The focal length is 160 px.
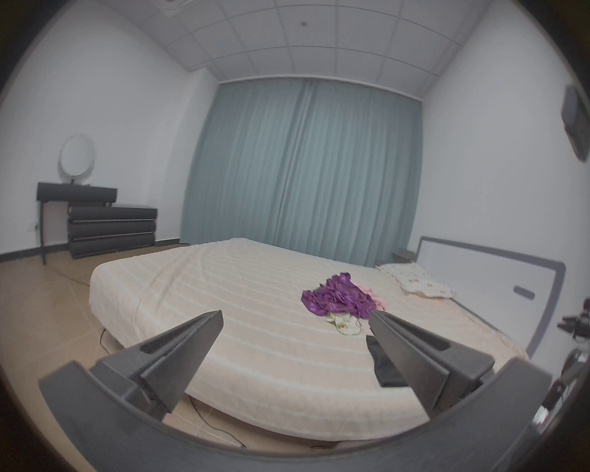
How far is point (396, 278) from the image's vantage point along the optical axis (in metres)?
1.167

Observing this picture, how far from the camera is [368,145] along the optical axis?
1753 mm

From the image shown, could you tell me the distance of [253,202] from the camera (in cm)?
205.4

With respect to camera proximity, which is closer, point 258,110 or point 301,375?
point 301,375

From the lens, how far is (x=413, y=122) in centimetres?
158.5

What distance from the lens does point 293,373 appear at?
0.308 meters

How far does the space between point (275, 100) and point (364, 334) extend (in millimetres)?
2773

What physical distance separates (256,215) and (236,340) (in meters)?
1.805

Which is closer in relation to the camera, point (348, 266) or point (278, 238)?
point (348, 266)

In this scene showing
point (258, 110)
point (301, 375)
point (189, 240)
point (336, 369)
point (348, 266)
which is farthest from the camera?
point (189, 240)

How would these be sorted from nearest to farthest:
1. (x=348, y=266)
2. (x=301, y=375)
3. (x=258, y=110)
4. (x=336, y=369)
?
1. (x=301, y=375)
2. (x=336, y=369)
3. (x=348, y=266)
4. (x=258, y=110)

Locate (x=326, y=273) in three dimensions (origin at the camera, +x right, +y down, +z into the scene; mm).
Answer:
(241, 276, 1164)

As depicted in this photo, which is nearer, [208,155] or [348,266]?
[348,266]

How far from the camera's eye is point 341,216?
1895 millimetres

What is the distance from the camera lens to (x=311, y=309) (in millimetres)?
612

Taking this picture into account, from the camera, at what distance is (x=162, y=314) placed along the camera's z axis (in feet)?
1.214

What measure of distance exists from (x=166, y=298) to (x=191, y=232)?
2.165 m

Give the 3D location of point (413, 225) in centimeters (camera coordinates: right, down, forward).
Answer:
(149.3, -12.9, 170.0)

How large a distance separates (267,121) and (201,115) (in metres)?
1.196

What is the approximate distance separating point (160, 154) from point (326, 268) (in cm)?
254.9

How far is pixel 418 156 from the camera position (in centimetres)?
163.8

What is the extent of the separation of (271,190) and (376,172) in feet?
4.422

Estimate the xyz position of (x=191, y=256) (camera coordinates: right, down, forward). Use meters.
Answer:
(-0.624, 0.124, 0.866)
